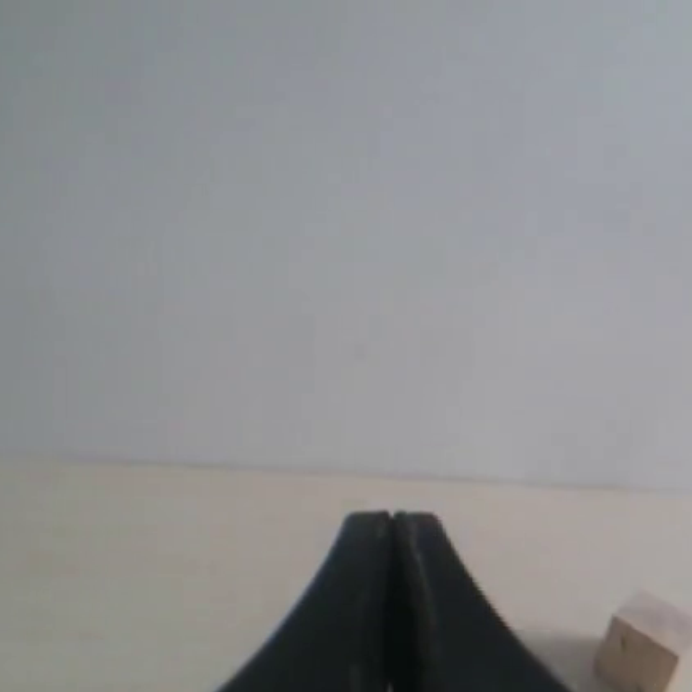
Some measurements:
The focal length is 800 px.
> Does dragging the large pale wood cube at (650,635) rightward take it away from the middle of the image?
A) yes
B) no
A
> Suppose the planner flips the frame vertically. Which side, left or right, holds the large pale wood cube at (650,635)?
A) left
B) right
B
